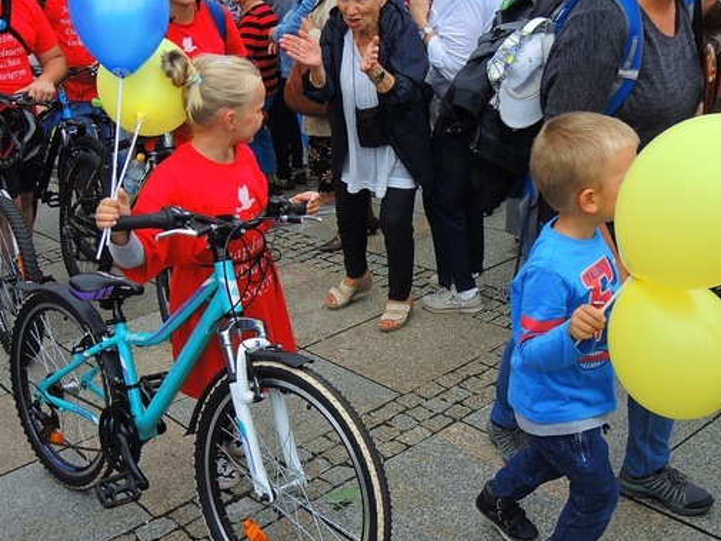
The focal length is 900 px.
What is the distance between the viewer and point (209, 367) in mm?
3226

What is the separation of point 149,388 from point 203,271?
461 millimetres

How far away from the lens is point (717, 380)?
2.02 metres

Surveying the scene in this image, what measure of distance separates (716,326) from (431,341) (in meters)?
2.69

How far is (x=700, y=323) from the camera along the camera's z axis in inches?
79.2

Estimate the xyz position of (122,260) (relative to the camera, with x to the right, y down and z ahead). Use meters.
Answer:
(-0.74, -0.03, 2.85)

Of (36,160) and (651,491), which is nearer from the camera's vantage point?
(651,491)

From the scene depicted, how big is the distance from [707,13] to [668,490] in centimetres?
224

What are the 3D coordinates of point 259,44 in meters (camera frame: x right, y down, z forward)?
(-0.76, -1.70, 6.82)

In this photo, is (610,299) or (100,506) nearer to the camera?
(610,299)

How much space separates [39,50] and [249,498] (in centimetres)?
306

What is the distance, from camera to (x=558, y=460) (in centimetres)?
253

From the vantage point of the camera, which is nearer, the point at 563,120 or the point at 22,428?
the point at 563,120

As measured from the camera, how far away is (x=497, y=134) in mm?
3756

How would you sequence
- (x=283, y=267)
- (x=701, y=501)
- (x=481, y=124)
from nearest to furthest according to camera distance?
(x=701, y=501), (x=481, y=124), (x=283, y=267)

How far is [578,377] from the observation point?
2482 millimetres

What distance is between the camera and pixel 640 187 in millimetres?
1951

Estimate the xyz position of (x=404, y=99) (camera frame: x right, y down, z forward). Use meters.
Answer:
(0.22, -0.85, 4.45)

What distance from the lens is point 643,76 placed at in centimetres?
290

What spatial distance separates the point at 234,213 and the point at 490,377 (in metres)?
1.70

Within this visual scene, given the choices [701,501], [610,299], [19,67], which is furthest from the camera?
[19,67]

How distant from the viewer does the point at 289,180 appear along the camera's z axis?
25.9 ft

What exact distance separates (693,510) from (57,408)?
7.90 ft
